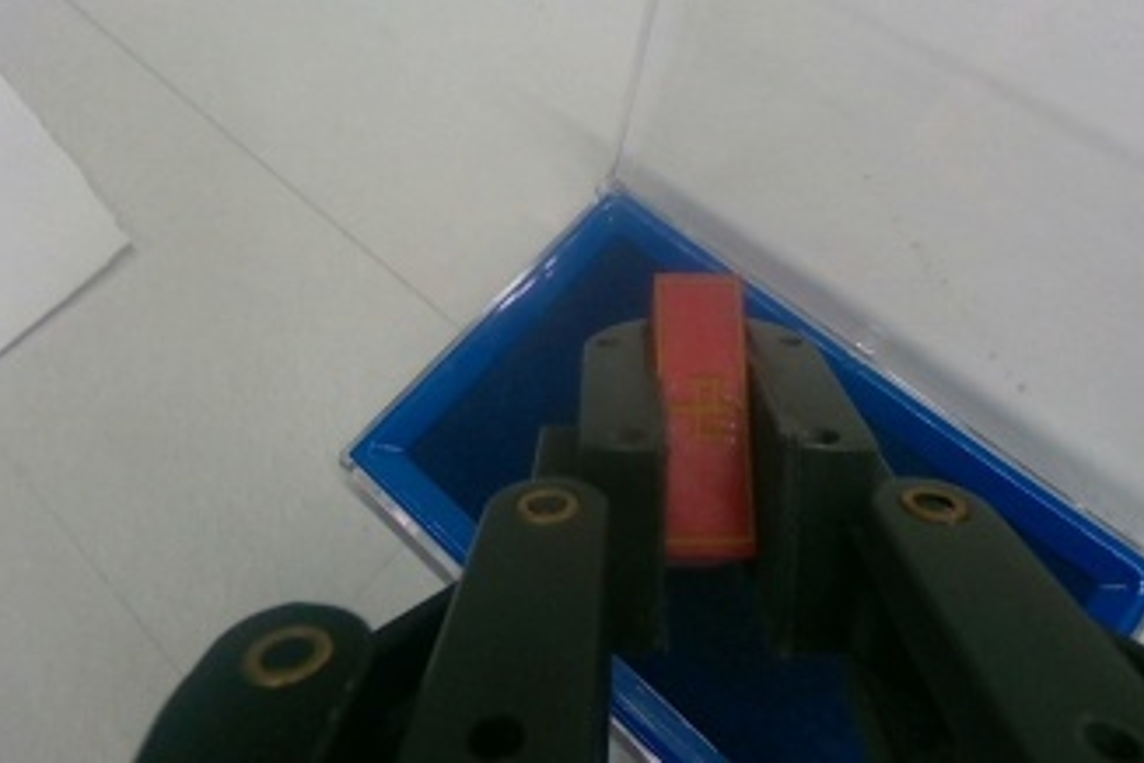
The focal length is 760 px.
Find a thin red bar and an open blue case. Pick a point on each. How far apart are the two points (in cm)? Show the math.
Thin red bar: at (701, 411), depth ≈ 9.1 cm
Open blue case: at (463, 425), depth ≈ 15.6 cm
Gap across the image ≈ 4.3 cm
Depth gap = 15.6 − 9.1 = 6.5 cm
Straight-line distance = √(gap across the image² + depth gap²) = √(4.3² + 6.5²) = 7.8 cm
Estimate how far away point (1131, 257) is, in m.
0.178
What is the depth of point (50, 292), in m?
0.193
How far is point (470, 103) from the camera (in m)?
0.209
